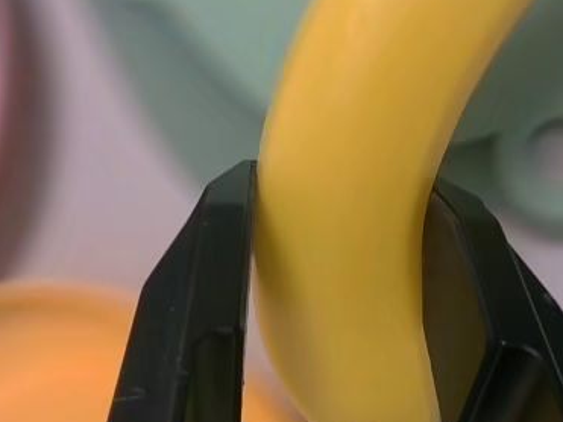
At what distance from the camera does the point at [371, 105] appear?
Somewhere near 10 cm.
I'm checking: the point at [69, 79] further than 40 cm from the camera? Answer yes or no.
no
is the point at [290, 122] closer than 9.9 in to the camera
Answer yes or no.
yes
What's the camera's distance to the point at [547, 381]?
Estimated at 8 cm.
